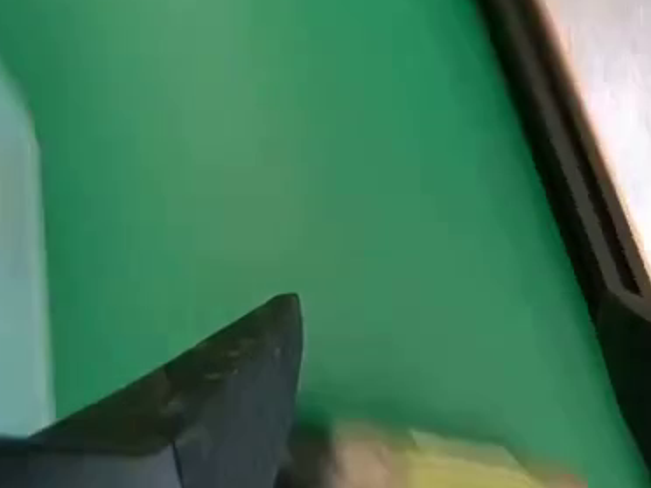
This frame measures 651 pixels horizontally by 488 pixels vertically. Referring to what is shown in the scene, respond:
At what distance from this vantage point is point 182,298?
0.207 metres

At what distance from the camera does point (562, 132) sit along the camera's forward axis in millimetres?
217

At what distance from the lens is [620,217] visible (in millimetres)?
211

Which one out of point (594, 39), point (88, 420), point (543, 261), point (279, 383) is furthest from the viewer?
point (594, 39)

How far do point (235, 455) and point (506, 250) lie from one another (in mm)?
169

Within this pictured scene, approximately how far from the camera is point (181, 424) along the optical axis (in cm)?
6.3

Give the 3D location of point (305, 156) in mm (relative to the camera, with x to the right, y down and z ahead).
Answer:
(-7, -34, 221)

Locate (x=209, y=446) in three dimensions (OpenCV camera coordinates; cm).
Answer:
(-1.3, 2.4, 6.9)

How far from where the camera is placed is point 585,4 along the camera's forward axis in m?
1.245

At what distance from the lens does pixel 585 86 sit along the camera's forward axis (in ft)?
3.934

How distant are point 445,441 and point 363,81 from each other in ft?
0.470

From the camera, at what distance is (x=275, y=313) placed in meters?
0.096

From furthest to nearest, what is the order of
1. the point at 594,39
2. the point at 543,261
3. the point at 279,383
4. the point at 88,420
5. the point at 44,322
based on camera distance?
the point at 594,39 → the point at 543,261 → the point at 44,322 → the point at 279,383 → the point at 88,420

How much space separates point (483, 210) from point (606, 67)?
1210 mm

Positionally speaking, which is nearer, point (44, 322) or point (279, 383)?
point (279, 383)

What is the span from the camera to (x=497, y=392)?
0.692ft

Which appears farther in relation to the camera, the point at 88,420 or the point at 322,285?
the point at 322,285

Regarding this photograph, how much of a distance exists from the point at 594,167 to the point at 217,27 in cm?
15.9

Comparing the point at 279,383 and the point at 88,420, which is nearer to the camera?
the point at 88,420

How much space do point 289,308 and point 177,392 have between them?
0.033m

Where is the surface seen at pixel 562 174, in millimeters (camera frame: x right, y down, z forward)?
(94, -28, 215)

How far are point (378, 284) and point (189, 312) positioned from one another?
6.8 cm

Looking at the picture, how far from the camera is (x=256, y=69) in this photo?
0.739ft
